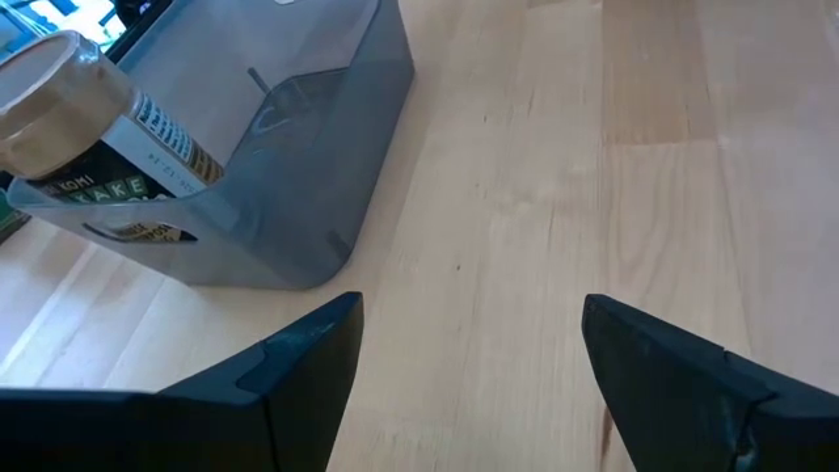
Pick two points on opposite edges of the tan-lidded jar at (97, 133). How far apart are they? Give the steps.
Physical size ≈ 5.5 cm
Opposite edges: (42, 190), (138, 91)
Size in pixels = √((138 − 42)² + (190 − 91)²) = 138 px
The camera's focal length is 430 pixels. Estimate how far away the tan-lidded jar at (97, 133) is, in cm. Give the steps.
Distance = focal length × physical size ÷ size in pixels = 430 × 5.5 ÷ 138 = 17.1 cm
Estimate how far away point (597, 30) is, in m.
0.250
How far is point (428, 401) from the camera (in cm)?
16.1
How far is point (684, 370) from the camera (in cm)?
6.6
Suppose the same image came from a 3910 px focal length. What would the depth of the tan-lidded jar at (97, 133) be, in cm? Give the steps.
Distance = focal length × physical size ÷ size in pixels = 3910 × 5.5 ÷ 138 = 155.8 cm
